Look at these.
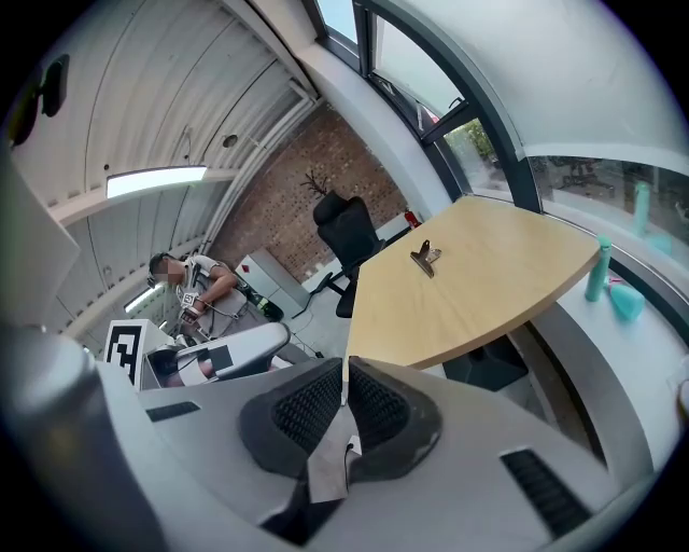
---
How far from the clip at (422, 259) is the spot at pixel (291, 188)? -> 2.84m.
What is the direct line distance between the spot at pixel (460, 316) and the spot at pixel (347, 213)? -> 1.15m.
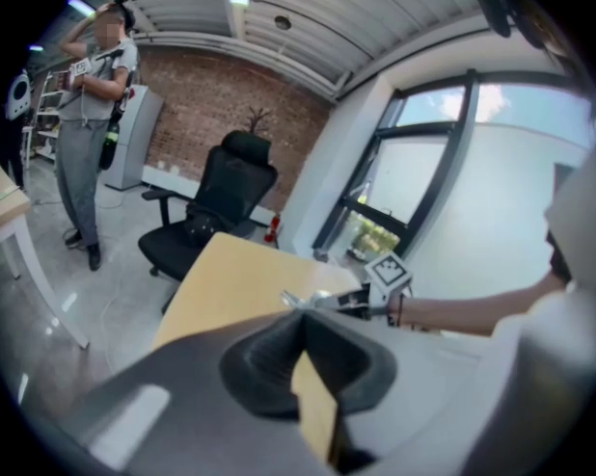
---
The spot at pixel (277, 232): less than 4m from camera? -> Yes.
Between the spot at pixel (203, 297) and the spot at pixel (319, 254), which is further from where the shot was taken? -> The spot at pixel (319, 254).
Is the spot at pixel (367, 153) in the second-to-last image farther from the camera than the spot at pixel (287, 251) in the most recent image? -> Yes.
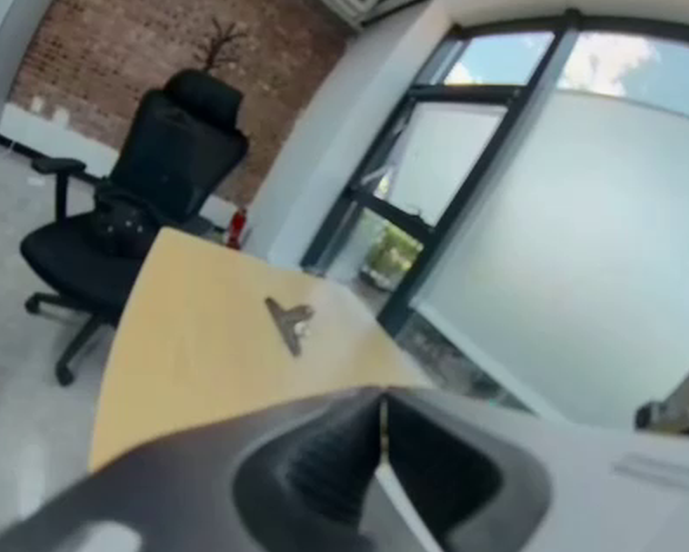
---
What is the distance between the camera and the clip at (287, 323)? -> 0.52m.
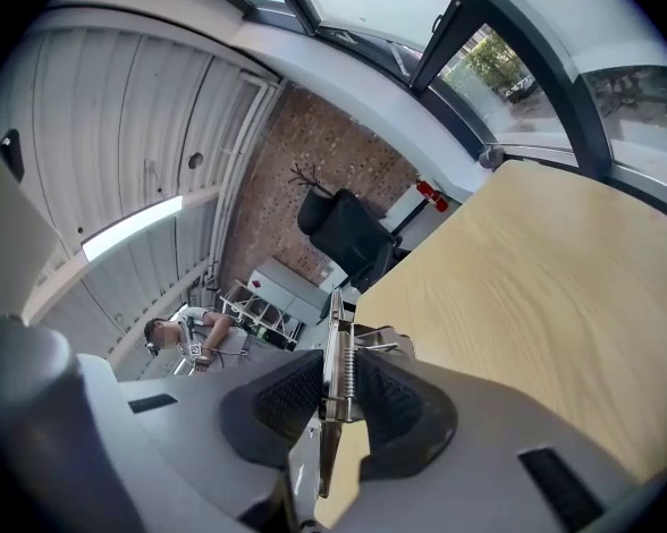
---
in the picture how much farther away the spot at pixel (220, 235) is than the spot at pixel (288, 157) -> 0.71m.
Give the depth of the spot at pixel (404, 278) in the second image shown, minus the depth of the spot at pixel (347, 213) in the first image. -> -1.02m.
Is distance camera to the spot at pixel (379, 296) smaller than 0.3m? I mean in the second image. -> Yes.
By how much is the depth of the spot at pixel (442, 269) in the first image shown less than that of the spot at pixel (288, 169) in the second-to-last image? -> 1.70m.
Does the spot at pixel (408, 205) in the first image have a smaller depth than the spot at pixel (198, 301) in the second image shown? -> No.
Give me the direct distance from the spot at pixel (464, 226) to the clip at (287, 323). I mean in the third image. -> 0.89m.
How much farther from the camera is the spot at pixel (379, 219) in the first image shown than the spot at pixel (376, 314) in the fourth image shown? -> 2.25m.
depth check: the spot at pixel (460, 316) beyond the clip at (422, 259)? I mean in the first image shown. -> No.
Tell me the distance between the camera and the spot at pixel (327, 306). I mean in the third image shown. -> 0.74m.
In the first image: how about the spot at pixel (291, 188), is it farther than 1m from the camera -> Yes.
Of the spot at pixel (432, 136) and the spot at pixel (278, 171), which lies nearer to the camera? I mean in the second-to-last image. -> The spot at pixel (432, 136).
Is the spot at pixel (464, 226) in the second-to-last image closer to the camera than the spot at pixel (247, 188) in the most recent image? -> Yes.
